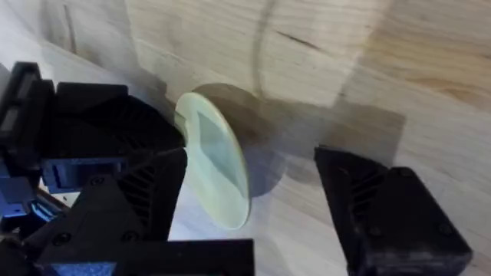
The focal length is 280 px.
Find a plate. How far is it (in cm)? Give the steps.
Position in the image: (219, 165)
Edges: (199, 93), (230, 229)
Apparent span = sqrt((230 - 199)**2 + (229 - 93)**2) = 139 px
Real span ~ 11.2 cm
Distance = focal length * real span / apparent span = 280 * 11.2 / 139 = 22.6 cm
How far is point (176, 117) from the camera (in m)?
0.254
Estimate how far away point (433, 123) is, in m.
0.168
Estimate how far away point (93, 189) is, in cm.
13.5
